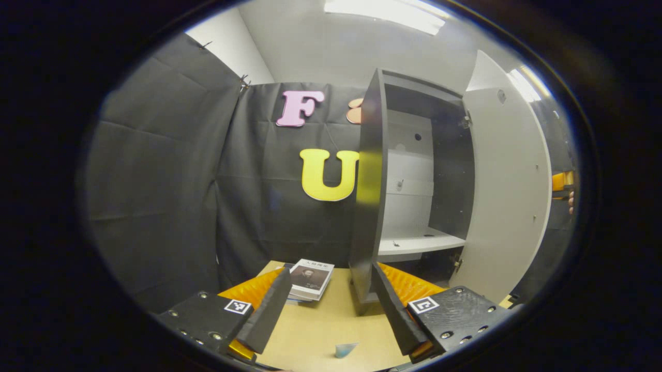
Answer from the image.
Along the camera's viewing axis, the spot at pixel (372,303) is 20.5 in out.
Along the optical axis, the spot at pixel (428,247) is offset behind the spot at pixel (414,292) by 13.5 in.
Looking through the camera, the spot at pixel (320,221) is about 35.6 in away.
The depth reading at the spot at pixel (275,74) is 84.0 in.
